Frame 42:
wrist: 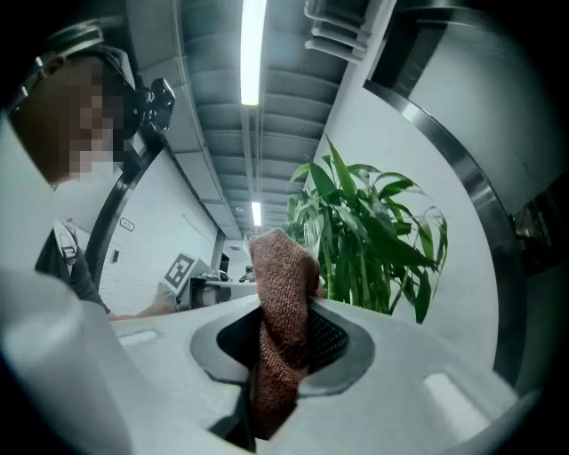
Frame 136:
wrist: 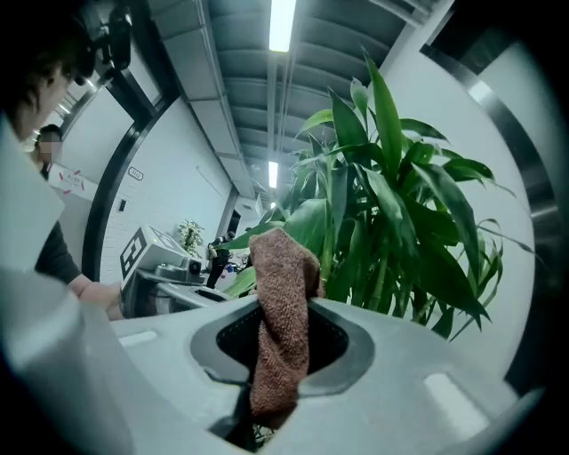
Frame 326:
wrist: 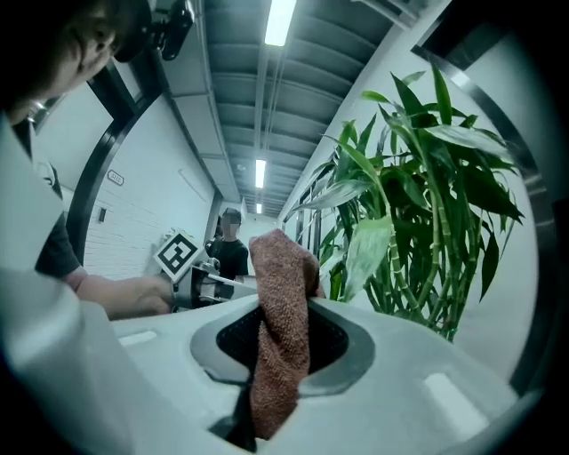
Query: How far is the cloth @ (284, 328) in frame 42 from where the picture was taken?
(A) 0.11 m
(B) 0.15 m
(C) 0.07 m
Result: C
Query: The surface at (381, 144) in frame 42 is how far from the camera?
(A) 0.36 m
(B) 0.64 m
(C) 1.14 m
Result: B
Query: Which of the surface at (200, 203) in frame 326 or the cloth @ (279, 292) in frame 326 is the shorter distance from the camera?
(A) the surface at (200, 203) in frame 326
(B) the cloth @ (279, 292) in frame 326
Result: B
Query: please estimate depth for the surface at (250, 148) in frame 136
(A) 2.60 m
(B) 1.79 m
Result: A
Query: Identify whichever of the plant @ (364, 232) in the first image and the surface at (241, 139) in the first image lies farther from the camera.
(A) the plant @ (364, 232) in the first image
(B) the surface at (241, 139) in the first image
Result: B
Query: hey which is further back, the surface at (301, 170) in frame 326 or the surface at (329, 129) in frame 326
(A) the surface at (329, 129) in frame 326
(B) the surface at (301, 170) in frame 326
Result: B
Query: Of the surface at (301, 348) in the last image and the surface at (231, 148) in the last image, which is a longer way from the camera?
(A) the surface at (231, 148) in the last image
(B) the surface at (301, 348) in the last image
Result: A
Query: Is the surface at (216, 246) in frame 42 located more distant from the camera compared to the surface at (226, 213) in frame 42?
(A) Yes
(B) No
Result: A
